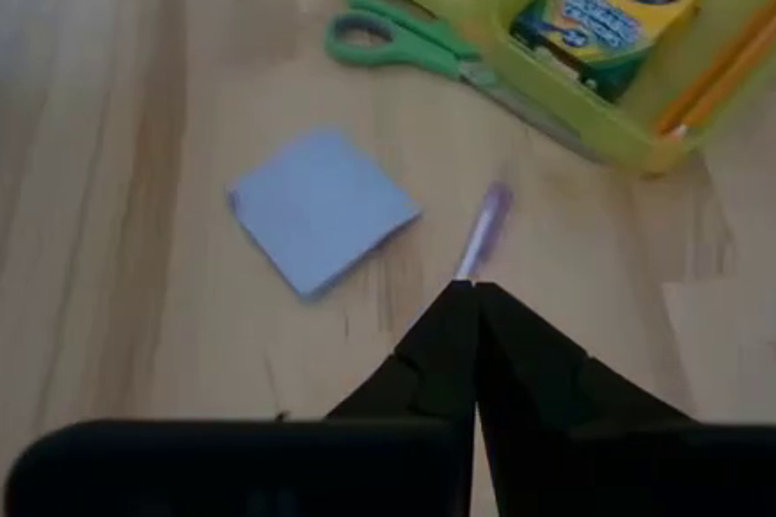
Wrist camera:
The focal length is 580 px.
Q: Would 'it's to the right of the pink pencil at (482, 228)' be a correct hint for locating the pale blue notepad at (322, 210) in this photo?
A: No.
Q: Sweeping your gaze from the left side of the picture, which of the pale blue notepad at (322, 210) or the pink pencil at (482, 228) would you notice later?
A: The pink pencil.
